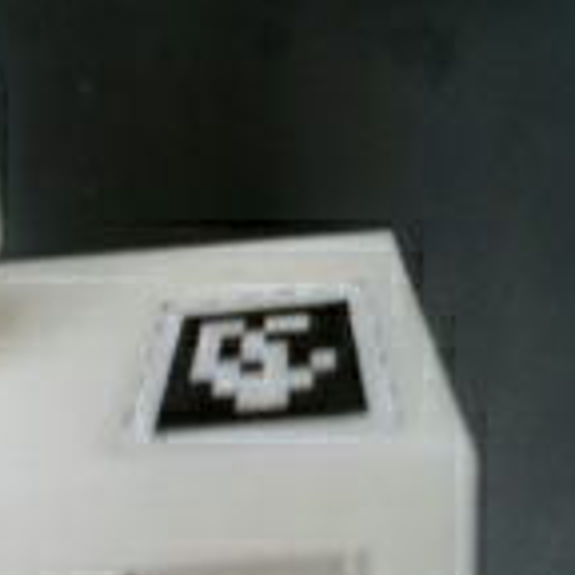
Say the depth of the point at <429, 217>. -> It's about 14.1 cm away.
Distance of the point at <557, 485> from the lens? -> 15.2 cm.
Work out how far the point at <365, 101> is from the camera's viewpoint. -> Close to 13.6 cm.
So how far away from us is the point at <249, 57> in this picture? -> 13.5 cm, roughly.
